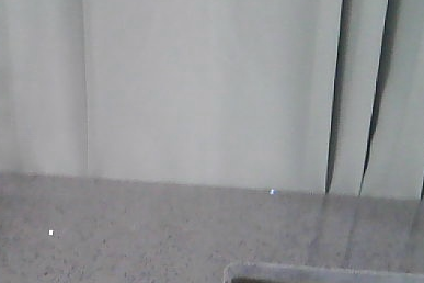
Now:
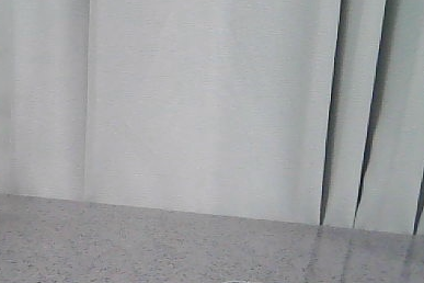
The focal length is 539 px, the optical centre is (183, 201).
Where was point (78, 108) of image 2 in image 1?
[77, 83]
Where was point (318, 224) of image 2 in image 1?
[324, 191]
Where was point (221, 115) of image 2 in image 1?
[224, 86]
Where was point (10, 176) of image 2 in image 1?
[13, 154]
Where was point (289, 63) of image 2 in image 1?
[293, 28]
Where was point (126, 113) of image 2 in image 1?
[126, 87]
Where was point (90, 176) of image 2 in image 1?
[93, 151]
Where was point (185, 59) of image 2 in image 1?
[185, 29]
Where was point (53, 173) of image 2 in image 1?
[55, 150]
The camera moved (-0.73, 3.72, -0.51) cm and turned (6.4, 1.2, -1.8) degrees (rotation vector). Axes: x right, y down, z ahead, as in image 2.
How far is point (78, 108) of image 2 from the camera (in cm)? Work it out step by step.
Match in image 1: (77, 83)
Lens distortion: small
Without the rotation = (77, 83) rotated by (-6.4, -1.2, 1.8) degrees = (70, 141)
Shift in y = 141 − 108 = 33 px
Pixels from centre = 141 − 201 = -60 px
Depth = (focal length × move down − pixels from centre × move ahead) / shift = (539 × 3.72 − (-60) × (-0.51)) / 33 = (2005.08 − 30.6) / 33 = 1974.48 / 33 = 59.8 cm
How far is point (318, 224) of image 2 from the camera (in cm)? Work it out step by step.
Match in image 1: (324, 191)
Lens distortion: small
Without the rotation = (324, 191) rotated by (-6.4, -1.2, 1.8) degrees = (312, 256)
Shift in y = 256 − 224 = 32 px
Pixels from centre = 256 − 201 = 55 px
Depth = (focal length × move down − pixels from centre × move ahead) / shift = (539 × 3.72 − 55 × (-0.51)) / 32 = (2005.08 − (-28.05)) / 32 = 2033.13 / 32 = 63.5 cm
